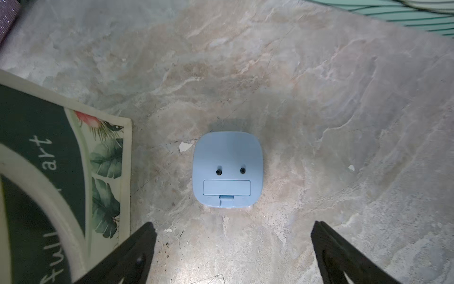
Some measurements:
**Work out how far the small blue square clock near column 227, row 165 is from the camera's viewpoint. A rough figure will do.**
204 mm

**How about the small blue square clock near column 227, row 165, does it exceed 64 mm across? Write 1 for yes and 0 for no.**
1

